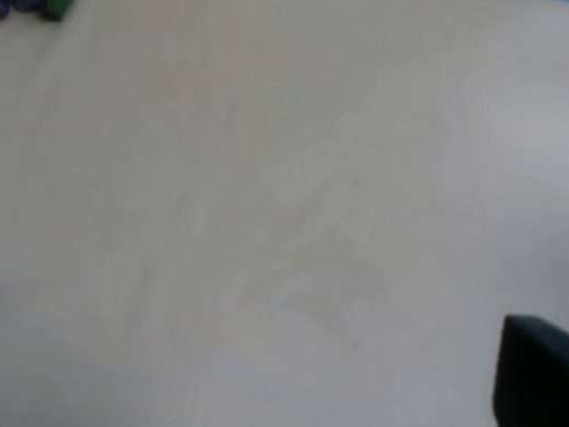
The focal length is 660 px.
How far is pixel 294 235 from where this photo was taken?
1.387 ft

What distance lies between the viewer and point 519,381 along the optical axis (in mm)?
112

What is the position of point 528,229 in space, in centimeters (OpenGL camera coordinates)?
(16.4, -1.1, -44.8)

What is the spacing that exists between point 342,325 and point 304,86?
19.3 centimetres

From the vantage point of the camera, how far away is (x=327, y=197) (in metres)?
0.443

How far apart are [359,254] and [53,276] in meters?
0.184

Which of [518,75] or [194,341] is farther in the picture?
[518,75]

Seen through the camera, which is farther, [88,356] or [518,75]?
[518,75]

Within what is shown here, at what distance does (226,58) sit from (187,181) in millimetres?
119

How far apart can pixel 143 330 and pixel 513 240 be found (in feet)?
0.801

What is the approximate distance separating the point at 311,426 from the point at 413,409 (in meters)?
0.059

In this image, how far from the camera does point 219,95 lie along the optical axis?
482 mm

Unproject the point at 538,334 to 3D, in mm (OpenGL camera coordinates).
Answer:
(41, -20, -108)

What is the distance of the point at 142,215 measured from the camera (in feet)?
1.370

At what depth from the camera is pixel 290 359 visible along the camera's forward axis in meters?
0.376

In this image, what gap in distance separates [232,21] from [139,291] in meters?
0.244

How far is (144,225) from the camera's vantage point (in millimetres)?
414

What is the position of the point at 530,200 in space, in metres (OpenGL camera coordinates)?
(0.171, 0.009, -0.462)

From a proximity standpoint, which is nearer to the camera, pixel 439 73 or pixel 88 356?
pixel 88 356

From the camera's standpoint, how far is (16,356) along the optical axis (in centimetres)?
35.8

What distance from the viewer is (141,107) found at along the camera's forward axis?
1.532ft
